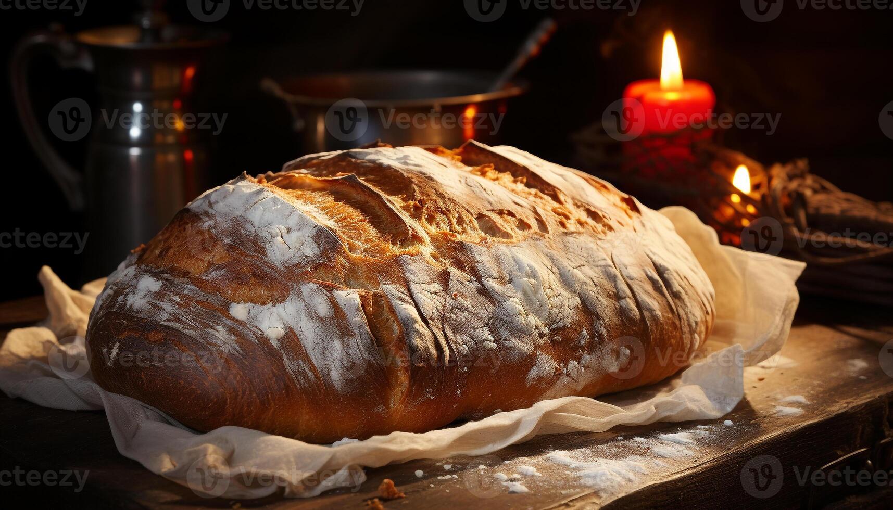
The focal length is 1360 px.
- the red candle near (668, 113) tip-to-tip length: 0.10 meters
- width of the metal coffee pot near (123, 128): 0.13 meters
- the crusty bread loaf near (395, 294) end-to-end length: 0.32 meters
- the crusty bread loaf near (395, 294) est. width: 0.15 meters
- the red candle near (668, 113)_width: 0.06 meters
